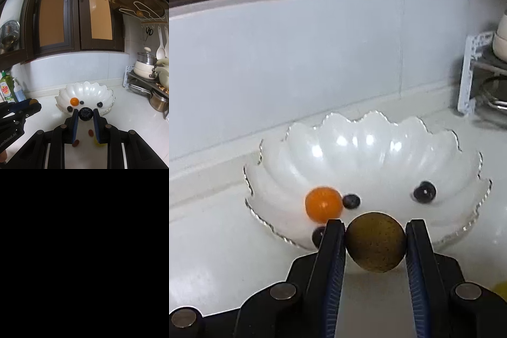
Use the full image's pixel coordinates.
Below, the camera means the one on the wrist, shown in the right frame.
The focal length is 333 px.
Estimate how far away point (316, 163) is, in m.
0.47
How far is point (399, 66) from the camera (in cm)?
58.8
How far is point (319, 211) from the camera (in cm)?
36.8
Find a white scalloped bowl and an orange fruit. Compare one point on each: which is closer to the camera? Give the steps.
White scalloped bowl: at (379, 150), depth ≈ 49.0 cm
Orange fruit: at (323, 202), depth ≈ 37.1 cm
Depths: 37.1 < 49.0
Closer: orange fruit
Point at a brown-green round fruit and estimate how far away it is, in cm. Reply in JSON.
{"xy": [376, 242], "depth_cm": 11.2}
